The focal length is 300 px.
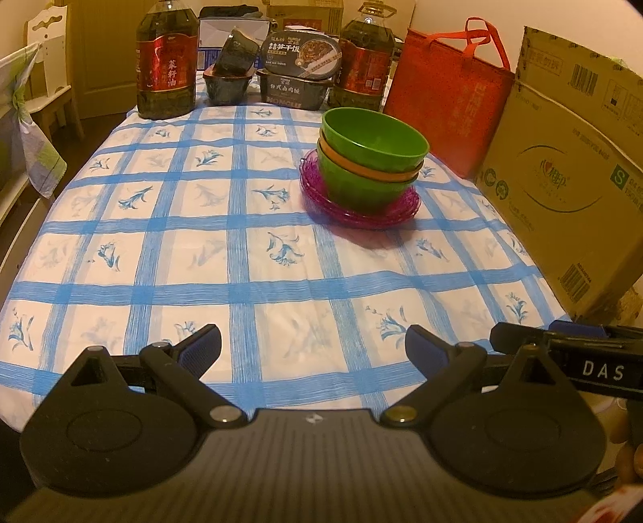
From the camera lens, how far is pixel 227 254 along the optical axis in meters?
0.357

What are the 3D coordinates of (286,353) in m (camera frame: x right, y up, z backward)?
(-0.026, -0.097, -0.283)

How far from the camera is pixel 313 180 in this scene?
1.365 feet

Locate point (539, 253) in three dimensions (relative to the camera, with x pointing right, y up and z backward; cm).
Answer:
(42.2, 0.3, -44.3)

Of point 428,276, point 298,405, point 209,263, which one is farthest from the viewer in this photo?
point 428,276

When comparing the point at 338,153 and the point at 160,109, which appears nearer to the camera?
the point at 338,153

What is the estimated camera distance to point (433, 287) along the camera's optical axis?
0.375 meters

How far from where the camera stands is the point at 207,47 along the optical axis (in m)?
0.896

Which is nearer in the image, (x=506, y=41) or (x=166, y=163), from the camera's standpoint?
(x=166, y=163)

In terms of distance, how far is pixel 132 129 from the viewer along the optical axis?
554mm

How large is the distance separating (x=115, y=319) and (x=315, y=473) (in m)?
0.313

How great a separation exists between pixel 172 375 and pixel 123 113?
233.6 cm

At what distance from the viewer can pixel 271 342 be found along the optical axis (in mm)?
289

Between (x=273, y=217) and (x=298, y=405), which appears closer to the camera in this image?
(x=298, y=405)

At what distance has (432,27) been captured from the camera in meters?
1.391

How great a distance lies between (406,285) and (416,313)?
40 mm

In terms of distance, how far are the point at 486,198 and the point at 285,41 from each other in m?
0.633

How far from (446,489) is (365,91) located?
0.844 m

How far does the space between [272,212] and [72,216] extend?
1.060 ft

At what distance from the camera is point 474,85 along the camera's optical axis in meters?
0.508

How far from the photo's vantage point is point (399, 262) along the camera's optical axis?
1.299 feet

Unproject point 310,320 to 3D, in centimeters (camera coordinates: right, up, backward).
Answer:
(-0.3, -7.0, -31.5)

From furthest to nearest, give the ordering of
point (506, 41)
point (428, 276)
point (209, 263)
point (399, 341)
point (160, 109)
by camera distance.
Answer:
point (506, 41) → point (160, 109) → point (428, 276) → point (209, 263) → point (399, 341)
